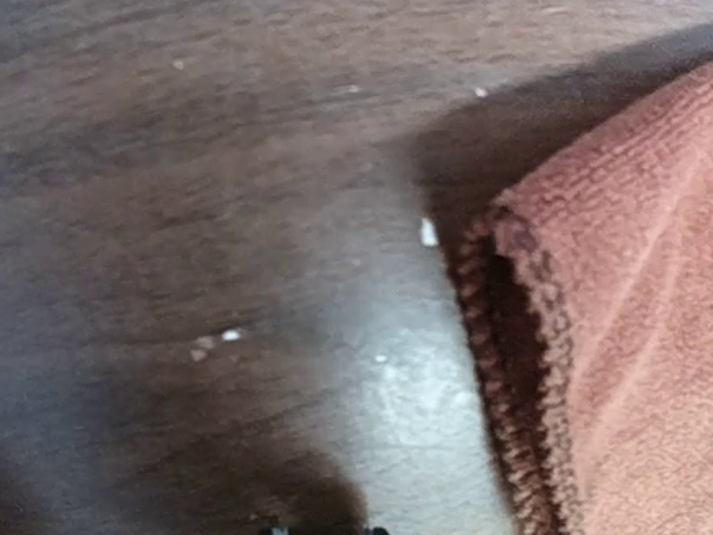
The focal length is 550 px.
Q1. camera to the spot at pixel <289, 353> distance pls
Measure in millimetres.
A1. 85

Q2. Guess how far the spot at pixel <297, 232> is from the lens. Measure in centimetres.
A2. 8.1

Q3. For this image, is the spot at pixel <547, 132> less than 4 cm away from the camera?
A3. Nope.

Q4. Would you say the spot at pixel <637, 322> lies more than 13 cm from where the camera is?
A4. Nope.

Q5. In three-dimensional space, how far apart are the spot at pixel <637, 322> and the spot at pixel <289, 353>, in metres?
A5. 0.068

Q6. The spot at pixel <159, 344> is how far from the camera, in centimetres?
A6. 8.0

